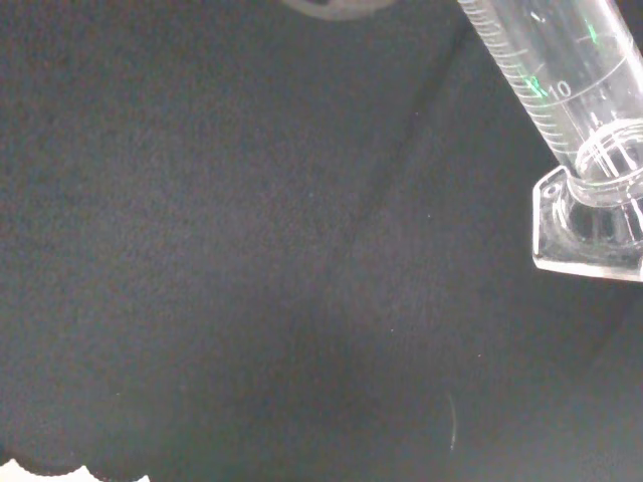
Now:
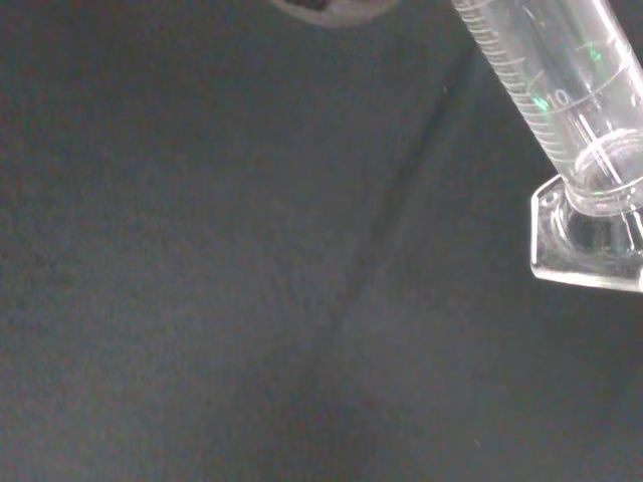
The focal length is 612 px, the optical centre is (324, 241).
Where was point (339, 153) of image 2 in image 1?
[360, 67]
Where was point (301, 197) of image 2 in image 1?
[318, 114]
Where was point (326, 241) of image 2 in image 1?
[341, 161]
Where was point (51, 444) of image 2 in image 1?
[64, 356]
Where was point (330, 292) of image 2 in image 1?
[343, 214]
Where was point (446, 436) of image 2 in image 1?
[448, 350]
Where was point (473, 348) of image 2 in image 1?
[482, 269]
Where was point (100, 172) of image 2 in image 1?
[104, 84]
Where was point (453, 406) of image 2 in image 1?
[458, 322]
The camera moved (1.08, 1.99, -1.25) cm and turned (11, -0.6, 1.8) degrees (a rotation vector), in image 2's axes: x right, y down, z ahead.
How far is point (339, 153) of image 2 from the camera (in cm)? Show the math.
Match in image 1: (360, 67)
Lens distortion: small
Without the rotation = (360, 67) rotated by (-11, 0.6, -1.8) degrees = (362, 188)
Parallax in y = 188 - 153 = 35 px
Pixels from centre = 188 - 241 = -53 px
Depth = (focal length · move down - pixels from centre · move ahead) / parallax = (612 · 1.99 - (-53) · (-1.25)) / 35 = (1217.88 - 66.25) / 35 = 1151.63 / 35 = 32.9 cm
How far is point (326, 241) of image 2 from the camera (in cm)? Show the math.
Match in image 1: (341, 161)
Lens distortion: small
Without the rotation = (341, 161) rotated by (-11, 0.6, -1.8) degrees = (347, 278)
Parallax in y = 278 - 241 = 37 px
Pixels from centre = 278 - 241 = 37 px
Depth = (focal length · move down - pixels from centre · move ahead) / parallax = (612 · 1.99 - 37 · (-1.25)) / 37 = (1217.88 - (-46.25)) / 37 = 1264.13 / 37 = 34.2 cm
